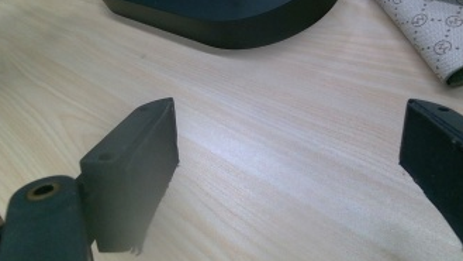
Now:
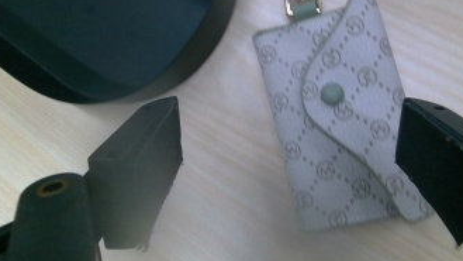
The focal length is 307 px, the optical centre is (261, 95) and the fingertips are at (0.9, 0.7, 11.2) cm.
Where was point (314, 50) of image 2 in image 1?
out of view
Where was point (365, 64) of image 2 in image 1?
out of view
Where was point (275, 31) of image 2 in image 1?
out of view
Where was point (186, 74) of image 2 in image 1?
[311, 21]
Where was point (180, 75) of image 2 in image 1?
[305, 21]
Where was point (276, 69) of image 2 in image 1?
out of view
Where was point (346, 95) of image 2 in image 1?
out of view
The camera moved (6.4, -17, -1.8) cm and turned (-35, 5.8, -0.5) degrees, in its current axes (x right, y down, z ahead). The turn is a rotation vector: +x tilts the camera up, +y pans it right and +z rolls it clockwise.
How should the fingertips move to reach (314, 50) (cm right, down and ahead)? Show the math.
In image 1: out of view, so can't triangulate
Depth by eye: about 14.7 cm
Right of the camera = (x - centre x) * depth / focal length = (314 - 261) * 14.7 / 307 = 2.5 cm
Down from the camera = (y - centre y) * depth / focal length = (50 - 95) * 14.7 / 307 = -2.2 cm
From the fingertips = (right, down, depth) - fingertips = (2.5, -2.2, 14.7) - (0.9, 0.7, 11.2) = (1.6, -2.9, 3.5) cm
Would the fingertips close on that exact spot? no
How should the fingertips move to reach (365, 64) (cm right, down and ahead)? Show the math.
In image 1: out of view, so can't triangulate
Depth by eye: about 13.9 cm
Right of the camera = (x - centre x) * depth / focal length = (365 - 261) * 13.9 / 307 = 4.7 cm
Down from the camera = (y - centre y) * depth / focal length = (64 - 95) * 13.9 / 307 = -1.4 cm
From the fingertips = (right, down, depth) - fingertips = (4.7, -1.4, 13.9) - (0.9, 0.7, 11.2) = (3.8, -2.1, 2.7) cm
Would the fingertips close on that exact spot? no
